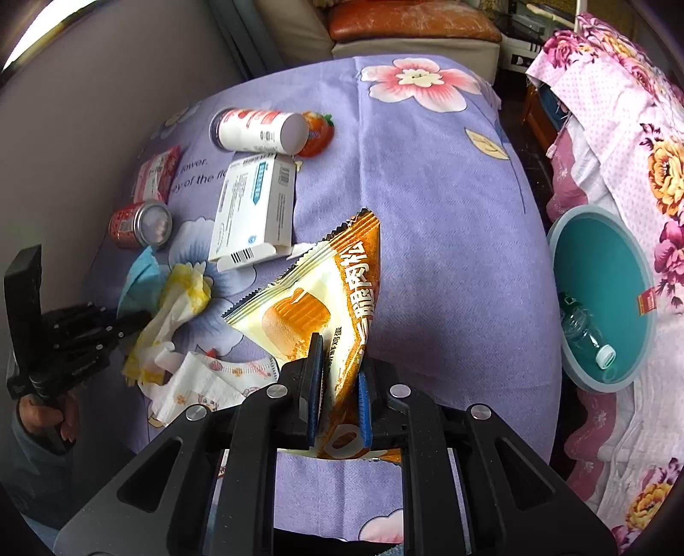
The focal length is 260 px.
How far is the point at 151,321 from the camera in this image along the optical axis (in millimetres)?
201

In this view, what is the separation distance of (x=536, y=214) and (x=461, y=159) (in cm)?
8.7

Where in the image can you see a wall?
(107, 86)

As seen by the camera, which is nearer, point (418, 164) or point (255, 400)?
point (255, 400)

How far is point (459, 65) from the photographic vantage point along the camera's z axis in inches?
10.80

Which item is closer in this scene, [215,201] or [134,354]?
[134,354]

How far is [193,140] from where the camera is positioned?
0.327 m

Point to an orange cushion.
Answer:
(410, 21)

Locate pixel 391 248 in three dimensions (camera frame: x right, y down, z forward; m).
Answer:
(0.042, -0.021, 0.201)

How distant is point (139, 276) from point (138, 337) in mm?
60

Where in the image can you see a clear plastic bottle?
(586, 337)

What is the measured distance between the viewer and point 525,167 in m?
0.708

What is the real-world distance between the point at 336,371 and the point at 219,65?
1.035 meters

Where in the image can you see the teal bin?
(603, 294)

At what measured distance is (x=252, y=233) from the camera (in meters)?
0.208

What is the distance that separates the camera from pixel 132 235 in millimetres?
220

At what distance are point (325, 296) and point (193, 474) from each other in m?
0.089

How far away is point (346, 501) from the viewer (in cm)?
14.2

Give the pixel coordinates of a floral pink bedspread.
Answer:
[632, 141]

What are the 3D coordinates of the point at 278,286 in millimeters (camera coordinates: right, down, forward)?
(-31, 6, 134)

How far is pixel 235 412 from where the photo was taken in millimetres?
73

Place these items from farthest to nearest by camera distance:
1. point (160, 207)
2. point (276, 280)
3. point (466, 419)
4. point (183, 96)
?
point (183, 96), point (160, 207), point (276, 280), point (466, 419)
